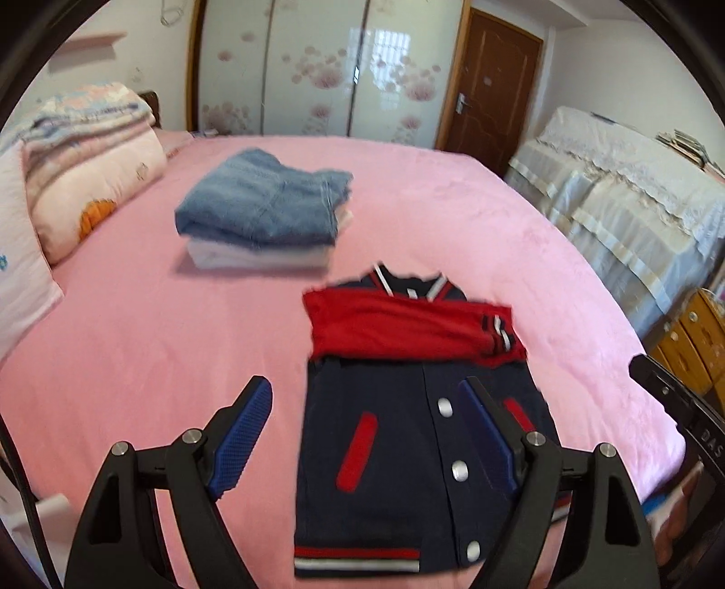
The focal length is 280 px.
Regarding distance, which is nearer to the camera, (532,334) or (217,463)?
(217,463)

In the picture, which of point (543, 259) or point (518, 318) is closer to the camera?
point (518, 318)

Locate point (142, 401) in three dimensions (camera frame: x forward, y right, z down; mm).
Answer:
(236, -255, 110)

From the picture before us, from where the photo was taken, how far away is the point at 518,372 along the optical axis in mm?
336

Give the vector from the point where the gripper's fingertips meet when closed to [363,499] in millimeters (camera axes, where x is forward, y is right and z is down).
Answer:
(77, 2, 139)

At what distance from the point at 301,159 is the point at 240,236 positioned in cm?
72.0

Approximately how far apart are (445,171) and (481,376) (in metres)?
1.017

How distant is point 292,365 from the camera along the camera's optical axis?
12.35 inches

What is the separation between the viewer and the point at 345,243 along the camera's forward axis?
0.527 m

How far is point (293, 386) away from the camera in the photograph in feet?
0.963

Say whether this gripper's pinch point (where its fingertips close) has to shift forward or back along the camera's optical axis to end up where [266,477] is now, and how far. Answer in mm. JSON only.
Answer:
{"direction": "forward", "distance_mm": 85}

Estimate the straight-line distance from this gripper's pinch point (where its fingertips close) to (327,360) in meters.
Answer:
0.189

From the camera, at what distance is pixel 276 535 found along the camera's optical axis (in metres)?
0.175

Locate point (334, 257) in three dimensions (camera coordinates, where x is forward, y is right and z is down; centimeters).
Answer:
(48.8, -4.8, -8.9)

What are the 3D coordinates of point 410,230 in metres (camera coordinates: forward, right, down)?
(0.592, 0.108, -0.169)

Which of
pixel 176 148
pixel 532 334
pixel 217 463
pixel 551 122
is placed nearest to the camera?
pixel 217 463

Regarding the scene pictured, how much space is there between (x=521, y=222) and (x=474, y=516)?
0.833 m

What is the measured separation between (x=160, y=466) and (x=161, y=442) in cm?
23.8

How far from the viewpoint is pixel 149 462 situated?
0.056 metres

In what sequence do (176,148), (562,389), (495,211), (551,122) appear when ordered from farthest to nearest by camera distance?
1. (551,122)
2. (176,148)
3. (495,211)
4. (562,389)

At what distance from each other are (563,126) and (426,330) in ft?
6.675

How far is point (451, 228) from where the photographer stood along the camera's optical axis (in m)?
0.629

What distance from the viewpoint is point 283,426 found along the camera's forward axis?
25.8 centimetres

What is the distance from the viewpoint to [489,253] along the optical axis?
1.877 feet

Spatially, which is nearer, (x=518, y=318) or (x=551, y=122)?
(x=518, y=318)

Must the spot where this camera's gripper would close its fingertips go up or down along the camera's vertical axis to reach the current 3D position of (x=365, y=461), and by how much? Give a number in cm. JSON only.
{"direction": "down", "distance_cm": 11.3}

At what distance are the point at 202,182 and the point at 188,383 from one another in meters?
0.337
